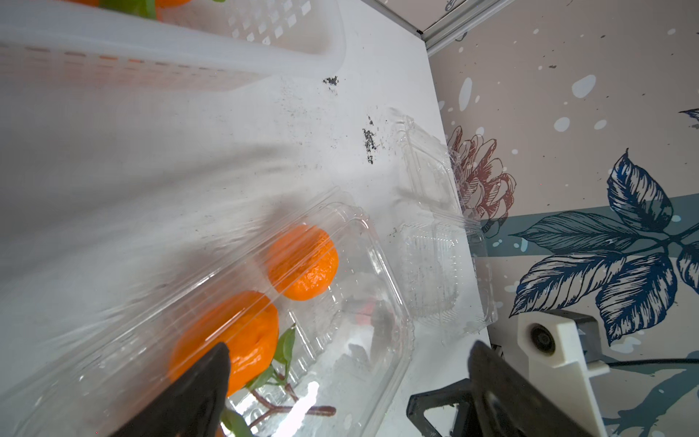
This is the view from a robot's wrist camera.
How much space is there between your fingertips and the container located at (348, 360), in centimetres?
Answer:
roughly 19.8 cm
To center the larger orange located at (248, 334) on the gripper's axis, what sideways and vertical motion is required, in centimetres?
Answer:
You'd move 6.1 cm left and 4.3 cm down.
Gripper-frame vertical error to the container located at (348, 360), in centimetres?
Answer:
Move the gripper 16.6 cm down.
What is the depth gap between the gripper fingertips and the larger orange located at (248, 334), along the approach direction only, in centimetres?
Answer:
It's 4.2 cm.
